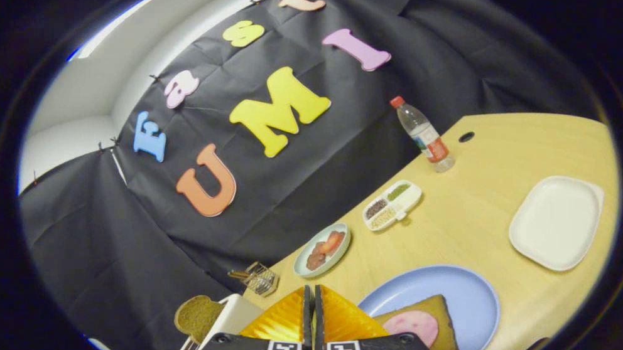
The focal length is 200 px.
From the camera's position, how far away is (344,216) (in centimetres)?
70.0

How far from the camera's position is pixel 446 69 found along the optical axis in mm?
639

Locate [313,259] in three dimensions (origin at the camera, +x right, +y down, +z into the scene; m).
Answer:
(0.004, 0.274, 0.524)

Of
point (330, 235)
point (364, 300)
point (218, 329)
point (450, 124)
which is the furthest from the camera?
point (450, 124)

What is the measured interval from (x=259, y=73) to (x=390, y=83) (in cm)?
57.5

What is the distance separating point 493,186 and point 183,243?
1.221m

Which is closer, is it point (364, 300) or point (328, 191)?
point (364, 300)

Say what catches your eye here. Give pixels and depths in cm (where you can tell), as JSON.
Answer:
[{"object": "small wire holder", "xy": [257, 277]}, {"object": "round pink ham slice", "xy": [412, 325], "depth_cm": 13.6}, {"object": "brown bread slice", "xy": [446, 341]}, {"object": "white toaster", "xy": [235, 318], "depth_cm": 18.1}, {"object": "blue plate", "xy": [466, 288], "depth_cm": 14.0}, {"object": "wooden table", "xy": [478, 219], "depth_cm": 23.2}]

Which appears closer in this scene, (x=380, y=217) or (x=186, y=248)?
(x=380, y=217)

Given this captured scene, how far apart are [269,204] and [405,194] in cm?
55.7

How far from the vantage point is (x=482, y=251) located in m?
0.176

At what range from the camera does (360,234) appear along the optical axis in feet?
1.659

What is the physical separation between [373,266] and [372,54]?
0.915 metres

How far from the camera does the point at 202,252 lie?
33.60 inches

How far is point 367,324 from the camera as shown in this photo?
7.1cm

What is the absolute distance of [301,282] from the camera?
0.472m

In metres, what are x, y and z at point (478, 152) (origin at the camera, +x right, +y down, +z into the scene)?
(0.437, -0.088, 0.396)

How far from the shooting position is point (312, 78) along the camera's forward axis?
77.8 centimetres
